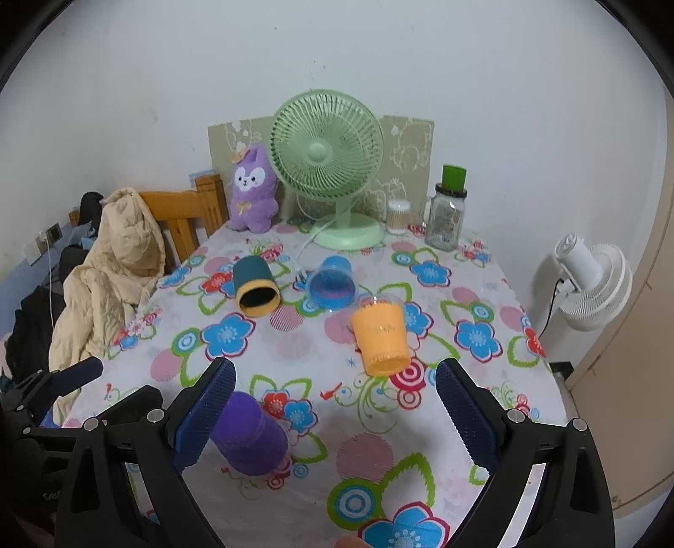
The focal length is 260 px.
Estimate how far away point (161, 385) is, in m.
0.275
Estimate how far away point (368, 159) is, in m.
0.401
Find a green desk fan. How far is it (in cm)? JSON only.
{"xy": [326, 141], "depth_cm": 38.0}
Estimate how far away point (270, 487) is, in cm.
19.2
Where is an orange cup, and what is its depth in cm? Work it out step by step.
Position in the image: (378, 324)
Edges: (373, 301), (389, 375)
Size in the image = sqrt((389 - 373)^2 + (375 - 301)^2) = 76 px
True size ≈ 9.1 cm
Depth = focal length * true size / size in the image = 260 * 9.1 / 76 = 31.1 cm
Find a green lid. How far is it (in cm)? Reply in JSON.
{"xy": [453, 174], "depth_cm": 45.6}
